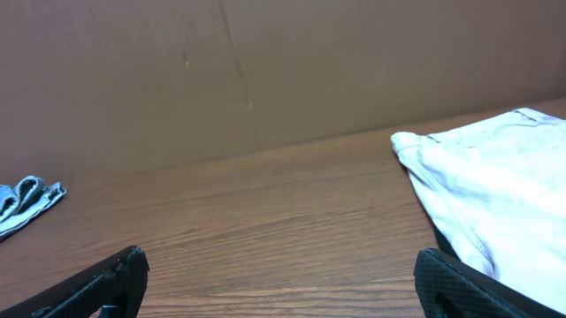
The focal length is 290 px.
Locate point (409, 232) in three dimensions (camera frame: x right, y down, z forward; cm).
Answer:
(15.1, 8.8, 33.5)

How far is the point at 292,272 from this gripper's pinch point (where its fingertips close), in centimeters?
24.7

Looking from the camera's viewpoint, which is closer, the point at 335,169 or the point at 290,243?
the point at 290,243

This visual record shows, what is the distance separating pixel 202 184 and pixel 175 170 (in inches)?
5.18

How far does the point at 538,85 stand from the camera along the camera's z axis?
0.553 meters

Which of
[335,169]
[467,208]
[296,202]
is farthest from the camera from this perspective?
[335,169]

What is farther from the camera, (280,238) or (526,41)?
(526,41)

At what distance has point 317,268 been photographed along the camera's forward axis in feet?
1.053

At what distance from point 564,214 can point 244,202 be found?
382 mm

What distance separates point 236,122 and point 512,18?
54.8 centimetres

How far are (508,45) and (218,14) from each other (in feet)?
1.758

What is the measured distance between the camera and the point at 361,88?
0.575 meters

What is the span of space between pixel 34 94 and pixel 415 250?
2.601ft

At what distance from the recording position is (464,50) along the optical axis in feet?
1.744

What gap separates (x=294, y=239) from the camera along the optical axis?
370mm

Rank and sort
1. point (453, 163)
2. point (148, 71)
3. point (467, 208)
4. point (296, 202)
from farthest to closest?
point (148, 71) > point (296, 202) > point (453, 163) > point (467, 208)

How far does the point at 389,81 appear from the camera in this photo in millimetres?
565

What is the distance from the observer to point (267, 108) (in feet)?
1.985

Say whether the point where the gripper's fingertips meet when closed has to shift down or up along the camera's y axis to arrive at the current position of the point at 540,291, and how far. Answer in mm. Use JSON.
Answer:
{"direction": "down", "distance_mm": 62}

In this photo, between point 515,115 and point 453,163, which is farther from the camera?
point 515,115

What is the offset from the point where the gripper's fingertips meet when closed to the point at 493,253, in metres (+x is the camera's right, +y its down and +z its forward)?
(0.181, 0.047, 0.147)

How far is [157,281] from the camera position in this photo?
1.174 feet

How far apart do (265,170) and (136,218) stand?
0.814 feet

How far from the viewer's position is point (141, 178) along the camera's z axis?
26.32 inches

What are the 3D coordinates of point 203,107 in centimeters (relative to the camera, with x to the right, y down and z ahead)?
(-16.3, -10.8, 61.3)

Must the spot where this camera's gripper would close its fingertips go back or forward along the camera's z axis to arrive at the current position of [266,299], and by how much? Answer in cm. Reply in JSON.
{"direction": "forward", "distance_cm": 20.3}

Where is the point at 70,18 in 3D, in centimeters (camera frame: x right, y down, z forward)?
(-40.2, -26.6, 54.4)
